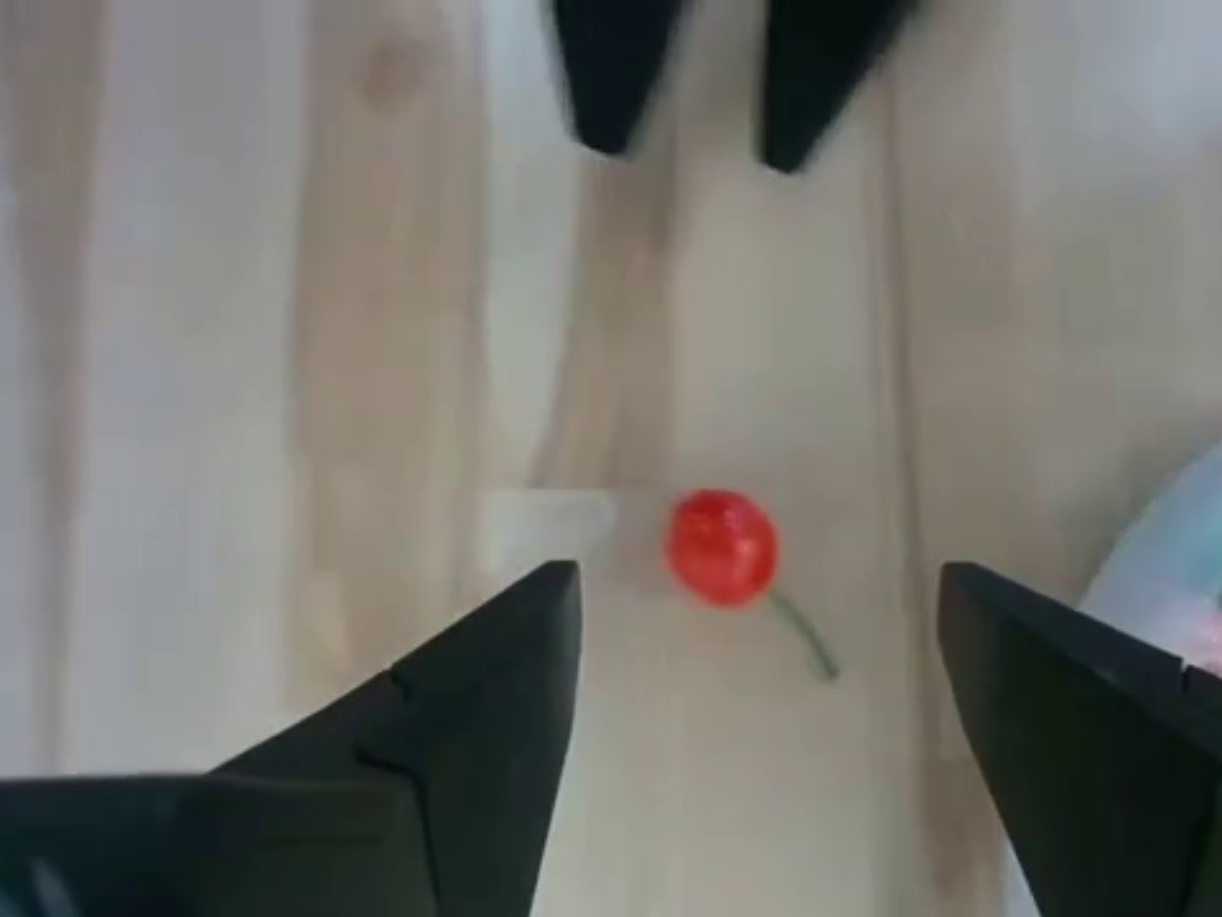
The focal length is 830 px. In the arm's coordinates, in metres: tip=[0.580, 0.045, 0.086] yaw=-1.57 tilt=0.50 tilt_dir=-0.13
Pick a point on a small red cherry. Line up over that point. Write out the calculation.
Small red cherry: at (721, 546)
Where the gripper would land: (739, 591)
Error right in the image: about -0.004 m
Error up in the image: about 0.009 m
Image right, in the arm's axes = (cos(yaw), sin(yaw)) = (cos(-1.57), sin(-1.57)) = (0.001, -1.000)
Image up, in the arm's axes = (-sin(yaw), cos(yaw)) = (1.000, 0.001)
Move = error right * image right + error up * image up = -0.004 * (0.001, -1.000) + 0.009 * (1.000, 0.001) = (0.009, 0.004) m
New position = tip + move = (0.580, 0.045) + (0.009, 0.004) = (0.589, 0.049) m
Distance to move = sqrt(0.009^2 + 0.004^2) = 0.010 m
Lined up already (within 0.02 m)? 0.010 < 0.02, so yes
